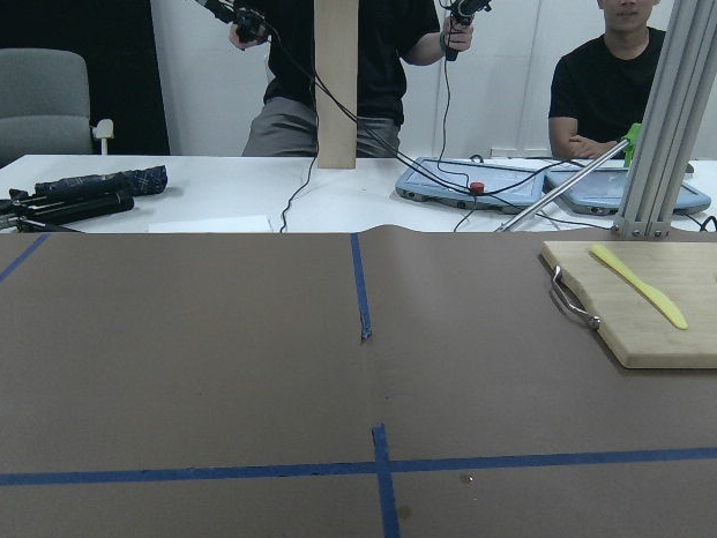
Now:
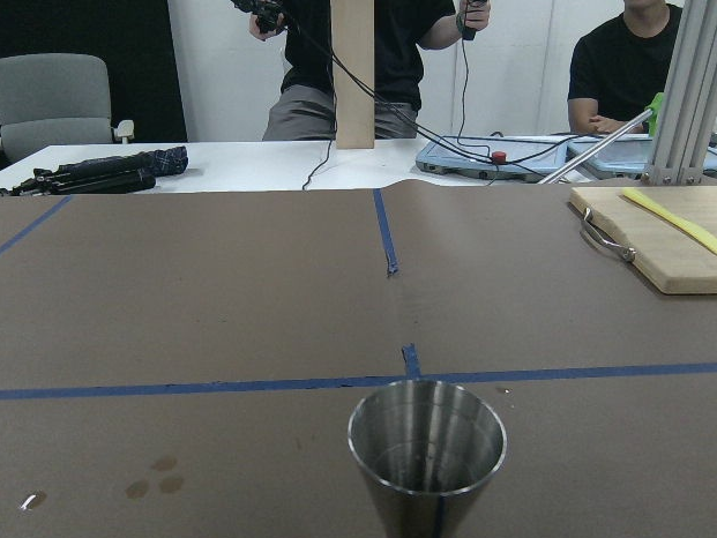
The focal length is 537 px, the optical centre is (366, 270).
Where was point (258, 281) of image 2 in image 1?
[234, 344]
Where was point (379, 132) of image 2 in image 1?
[362, 147]
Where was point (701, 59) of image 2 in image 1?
[672, 121]
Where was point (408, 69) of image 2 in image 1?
[391, 84]
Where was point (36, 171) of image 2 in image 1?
[12, 192]
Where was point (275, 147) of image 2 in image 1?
[256, 163]
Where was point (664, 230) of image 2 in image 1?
[629, 296]
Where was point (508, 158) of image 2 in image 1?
[486, 189]
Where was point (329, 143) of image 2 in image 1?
[311, 162]
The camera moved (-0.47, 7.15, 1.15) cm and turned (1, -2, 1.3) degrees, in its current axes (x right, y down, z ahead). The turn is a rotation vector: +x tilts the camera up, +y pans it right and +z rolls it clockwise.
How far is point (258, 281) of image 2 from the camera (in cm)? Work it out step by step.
In image 1: (234, 344)
Lens distortion: small
Corrected for the turn = (234, 344) rotated by (-1, 2, -1.3) degrees = (255, 356)
Shift in y = 356 − 281 = 75 px
Pixels from centre = 356 − 270 = 86 px
Depth = (focal length × move down − pixels from centre × move ahead) ÷ shift = (537 × 7.15 − 86 × 1.15) ÷ 75 = (3839.55 − 98.9) ÷ 75 = 3740.65 ÷ 75 = 49.9 cm
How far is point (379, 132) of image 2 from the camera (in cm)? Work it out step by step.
In image 1: (362, 147)
Lens distortion: small
Corrected for the turn = (362, 147) rotated by (-1, 2, -1.3) degrees = (378, 157)
Shift in y = 157 − 132 = 25 px
Pixels from centre = 157 − 270 = -113 px
Depth = (focal length × move down − pixels from centre × move ahead) ÷ shift = (537 × 7.15 − (-113) × 1.15) ÷ 25 = (3839.55 − (-129.95)) ÷ 25 = 3969.5 ÷ 25 = 158.8 cm
